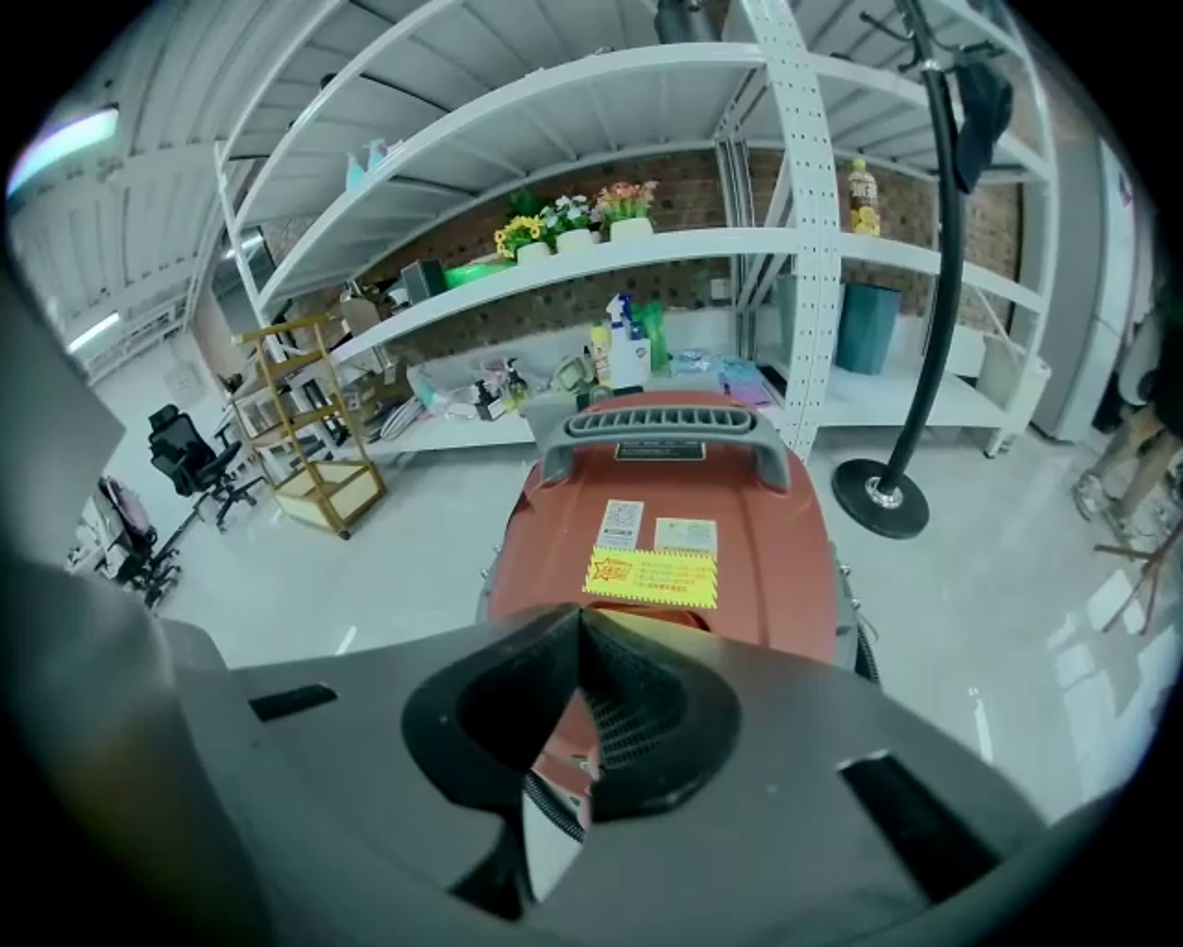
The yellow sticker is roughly 25 millimeters across.
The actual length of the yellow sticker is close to 65 millimeters.
